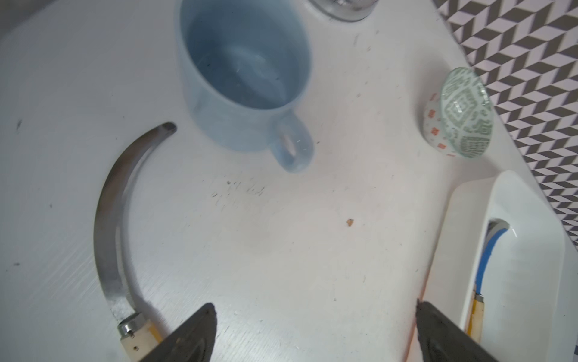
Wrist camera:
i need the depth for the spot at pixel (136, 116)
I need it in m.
Approximately 0.191 m.
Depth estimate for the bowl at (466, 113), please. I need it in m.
Approximately 0.315 m.
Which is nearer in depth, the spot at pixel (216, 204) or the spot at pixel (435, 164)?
The spot at pixel (216, 204).
